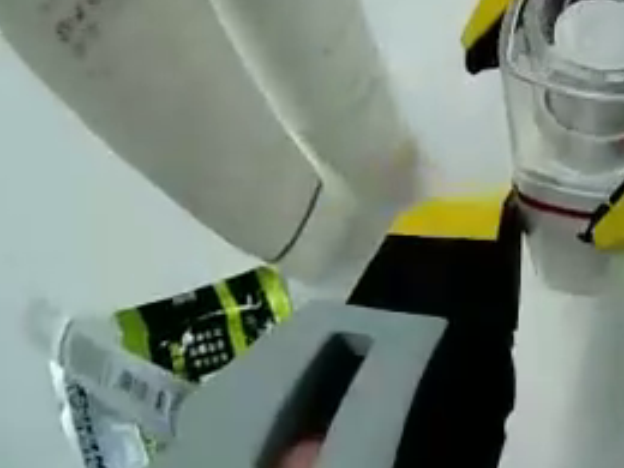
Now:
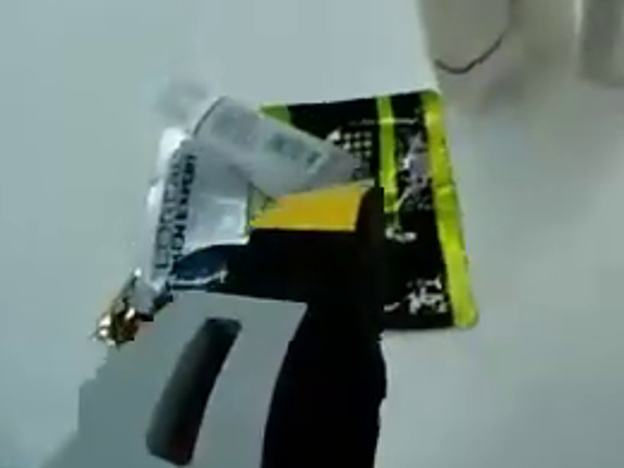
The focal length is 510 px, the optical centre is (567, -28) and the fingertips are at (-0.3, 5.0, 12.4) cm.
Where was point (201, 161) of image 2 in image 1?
[87, 384]
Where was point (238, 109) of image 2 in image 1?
[86, 340]
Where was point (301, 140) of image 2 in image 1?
[145, 376]
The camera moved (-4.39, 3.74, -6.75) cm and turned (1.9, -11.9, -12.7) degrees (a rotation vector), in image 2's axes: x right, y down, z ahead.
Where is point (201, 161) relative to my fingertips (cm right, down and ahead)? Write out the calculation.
Match in image 1: (87, 384)
Lens distortion: too large to triangulate
Depth: about 18.9 cm
Right of the camera: about -18.0 cm
Down from the camera: about 9.3 cm
From the fingertips = (right, down, depth) - fingertips = (-18.0, 9.3, 18.9) - (-0.3, 5.0, 12.4) = (-17.7, 4.3, 6.5) cm
Between the fingers? no
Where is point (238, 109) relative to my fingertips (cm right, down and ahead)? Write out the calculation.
Match in image 1: (86, 340)
Lens distortion: too large to triangulate
Depth: about 18.4 cm
Right of the camera: about -14.5 cm
Down from the camera: about 6.0 cm
From the fingertips = (right, down, depth) - fingertips = (-14.5, 6.0, 18.4) - (-0.3, 5.0, 12.4) = (-14.2, 1.0, 6.0) cm
Between the fingers? no
